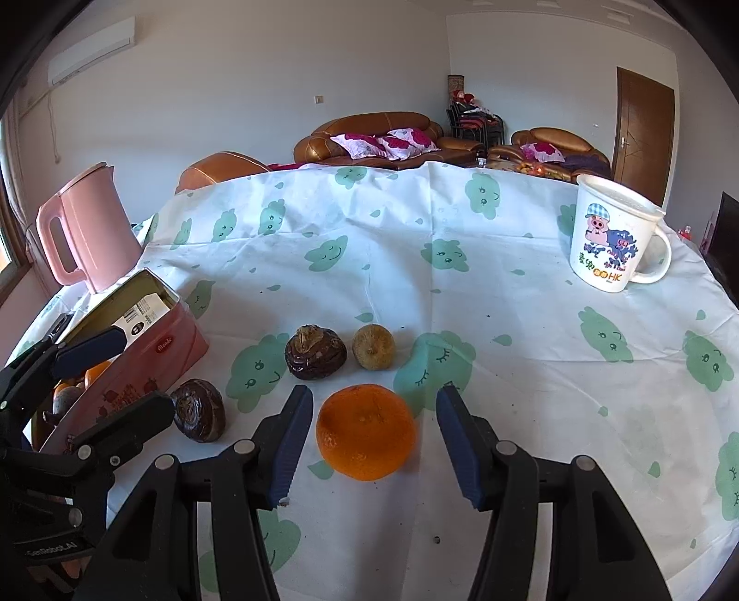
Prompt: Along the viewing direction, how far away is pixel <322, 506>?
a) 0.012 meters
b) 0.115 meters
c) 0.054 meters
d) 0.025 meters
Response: b) 0.115 meters

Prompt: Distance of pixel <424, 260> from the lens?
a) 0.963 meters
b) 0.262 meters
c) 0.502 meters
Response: b) 0.262 meters

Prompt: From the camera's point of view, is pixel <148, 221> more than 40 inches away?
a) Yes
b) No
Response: b) No

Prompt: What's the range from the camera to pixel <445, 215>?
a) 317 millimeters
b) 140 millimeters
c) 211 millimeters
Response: a) 317 millimeters

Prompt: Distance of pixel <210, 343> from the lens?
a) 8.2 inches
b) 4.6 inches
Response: a) 8.2 inches

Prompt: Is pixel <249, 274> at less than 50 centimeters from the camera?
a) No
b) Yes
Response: b) Yes

